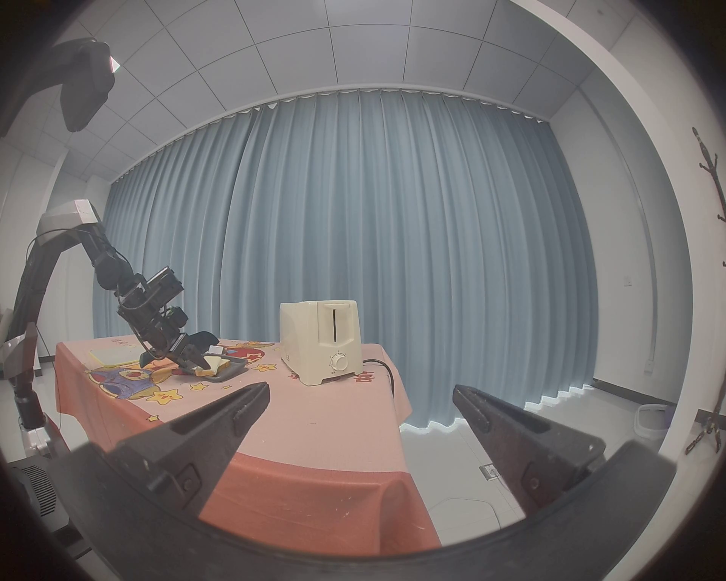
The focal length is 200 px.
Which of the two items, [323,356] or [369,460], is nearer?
[369,460]

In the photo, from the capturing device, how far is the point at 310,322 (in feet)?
1.18

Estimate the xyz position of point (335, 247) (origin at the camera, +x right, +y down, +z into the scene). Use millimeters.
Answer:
(-172, -283, 1269)

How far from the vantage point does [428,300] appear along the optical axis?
1.23 m

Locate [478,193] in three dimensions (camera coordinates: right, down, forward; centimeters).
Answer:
(87.8, -73.7, 125.7)

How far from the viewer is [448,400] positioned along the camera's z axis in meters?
1.18

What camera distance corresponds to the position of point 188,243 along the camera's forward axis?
131.6cm

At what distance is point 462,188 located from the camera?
1266mm

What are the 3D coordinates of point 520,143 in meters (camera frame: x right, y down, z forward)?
(1.479, -1.383, 1.251)

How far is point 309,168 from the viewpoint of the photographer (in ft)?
4.29

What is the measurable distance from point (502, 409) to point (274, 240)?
4.700 ft

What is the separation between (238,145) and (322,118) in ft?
2.64

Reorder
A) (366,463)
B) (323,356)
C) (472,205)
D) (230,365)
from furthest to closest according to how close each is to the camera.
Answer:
(472,205)
(230,365)
(323,356)
(366,463)

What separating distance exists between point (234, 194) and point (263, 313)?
38.15 inches

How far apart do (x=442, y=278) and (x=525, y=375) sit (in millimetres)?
993

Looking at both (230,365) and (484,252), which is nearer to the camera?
(230,365)

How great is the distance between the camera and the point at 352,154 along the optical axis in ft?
4.34

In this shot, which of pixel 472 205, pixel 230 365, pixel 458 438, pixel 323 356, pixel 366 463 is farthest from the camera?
pixel 472 205

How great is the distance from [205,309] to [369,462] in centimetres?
164.6

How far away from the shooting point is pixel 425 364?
1207 mm

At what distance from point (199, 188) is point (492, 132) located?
270.1cm

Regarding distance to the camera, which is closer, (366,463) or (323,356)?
(366,463)

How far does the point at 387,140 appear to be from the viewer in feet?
4.24
